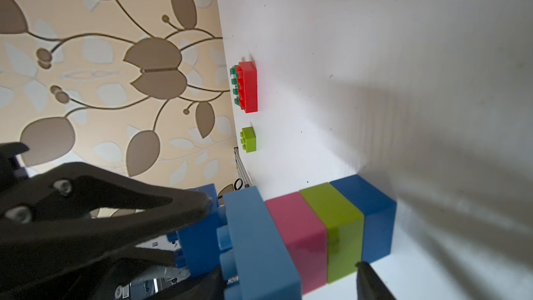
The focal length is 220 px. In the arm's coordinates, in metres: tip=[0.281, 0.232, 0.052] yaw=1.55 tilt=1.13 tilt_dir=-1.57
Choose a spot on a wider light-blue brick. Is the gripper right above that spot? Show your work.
Wider light-blue brick: at (262, 265)
Spot straight below the gripper: (380, 237)
Error right in the image: about 0.007 m, after correcting for the viewing angle (in raw pixels, the point is left of the landing spot)
Error up in the image: about 0.025 m, after correcting for the viewing angle (in raw pixels, the point is below the landing spot)
Image right, in the arm's axes = (cos(yaw), sin(yaw)) = (cos(1.55), sin(1.55)) = (0.021, 1.000)
Image up, in the arm's axes = (-sin(yaw), cos(yaw)) = (-1.000, 0.021)
Move = error right * image right + error up * image up = 0.007 * (0.021, 1.000) + 0.025 * (-1.000, 0.021) = (-0.025, 0.008) m
New position = tip + move = (0.281, 0.232) + (-0.025, 0.008) = (0.256, 0.240) m
Distance to move = sqrt((-0.025)^2 + 0.008^2) = 0.026 m
Lined up (within 0.02 m)? 0.026 >= 0.02, so no
